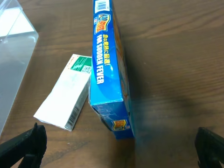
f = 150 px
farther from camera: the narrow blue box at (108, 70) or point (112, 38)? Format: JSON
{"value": "point (112, 38)"}
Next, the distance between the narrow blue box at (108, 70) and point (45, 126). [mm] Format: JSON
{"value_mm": 155}
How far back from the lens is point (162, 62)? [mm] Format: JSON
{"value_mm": 248}
